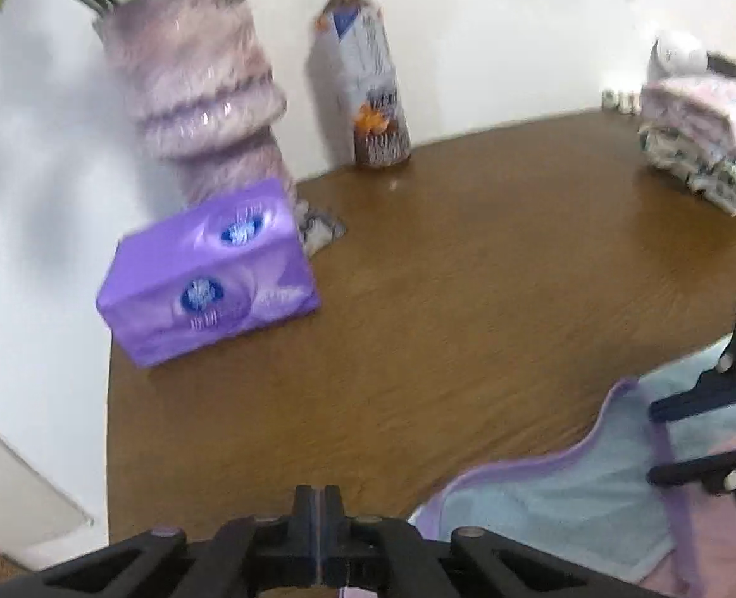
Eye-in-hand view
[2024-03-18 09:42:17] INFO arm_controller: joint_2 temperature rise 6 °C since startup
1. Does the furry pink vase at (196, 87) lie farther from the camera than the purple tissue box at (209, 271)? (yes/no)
Yes.
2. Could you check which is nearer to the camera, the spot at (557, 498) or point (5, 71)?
The spot at (557, 498).
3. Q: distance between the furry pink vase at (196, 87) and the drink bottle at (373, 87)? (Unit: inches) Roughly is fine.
7in.
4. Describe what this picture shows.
A brown table against a white wall holds a purple tissue pack, a pinkish vase, a bottle-like drink container, a stack of folded fabric and a pastel cloth, with black gripper parts at the edges.
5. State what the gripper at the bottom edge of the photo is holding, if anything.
The gripper at the bottom edge doesn't appear to be holding anything.
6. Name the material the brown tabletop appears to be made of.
Wood or wood-look laminate
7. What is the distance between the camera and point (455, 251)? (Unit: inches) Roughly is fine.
14in.
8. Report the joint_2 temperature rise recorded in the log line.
6 °C
